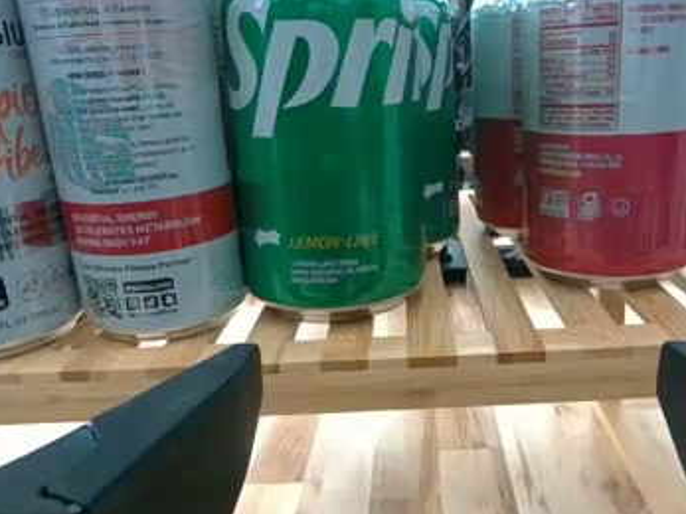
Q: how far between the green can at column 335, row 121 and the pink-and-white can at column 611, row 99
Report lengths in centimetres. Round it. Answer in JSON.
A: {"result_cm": 9}
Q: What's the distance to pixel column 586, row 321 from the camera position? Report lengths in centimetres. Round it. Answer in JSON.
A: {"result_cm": 21}
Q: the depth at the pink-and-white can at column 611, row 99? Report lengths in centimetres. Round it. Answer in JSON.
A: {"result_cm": 21}
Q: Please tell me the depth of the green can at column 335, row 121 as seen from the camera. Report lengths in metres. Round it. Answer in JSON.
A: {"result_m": 0.20}
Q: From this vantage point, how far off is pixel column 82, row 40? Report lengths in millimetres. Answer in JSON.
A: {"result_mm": 192}
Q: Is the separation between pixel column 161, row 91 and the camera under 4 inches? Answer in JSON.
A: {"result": false}
